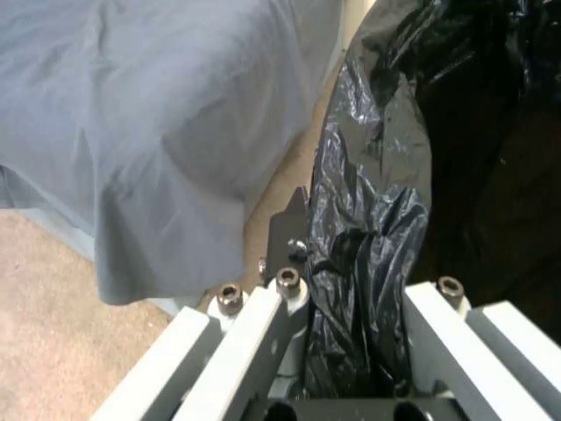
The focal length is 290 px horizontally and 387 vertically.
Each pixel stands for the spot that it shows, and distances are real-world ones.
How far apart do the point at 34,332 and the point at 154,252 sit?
0.368m

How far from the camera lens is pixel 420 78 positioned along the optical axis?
6.04 inches

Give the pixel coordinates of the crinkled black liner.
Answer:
(374, 176)

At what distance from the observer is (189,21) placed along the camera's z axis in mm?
384

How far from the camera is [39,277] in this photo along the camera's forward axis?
22.26 inches

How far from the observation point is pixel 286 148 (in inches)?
20.09

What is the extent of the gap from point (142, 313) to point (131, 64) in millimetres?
315

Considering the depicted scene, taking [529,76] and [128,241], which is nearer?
[529,76]

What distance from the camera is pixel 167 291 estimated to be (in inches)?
14.00

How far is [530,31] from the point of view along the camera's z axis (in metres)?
0.154

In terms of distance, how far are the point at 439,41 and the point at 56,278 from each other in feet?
2.241

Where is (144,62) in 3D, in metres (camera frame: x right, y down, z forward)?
(-0.157, -0.133, 0.330)

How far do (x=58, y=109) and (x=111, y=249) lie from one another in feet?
0.390

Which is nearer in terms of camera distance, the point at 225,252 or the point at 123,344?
the point at 225,252

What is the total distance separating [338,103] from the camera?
4.94 inches

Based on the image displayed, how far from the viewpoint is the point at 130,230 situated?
0.295 metres

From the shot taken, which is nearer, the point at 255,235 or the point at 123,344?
the point at 123,344

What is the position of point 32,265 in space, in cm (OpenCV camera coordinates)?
(-50.6, 7.3, 58.4)
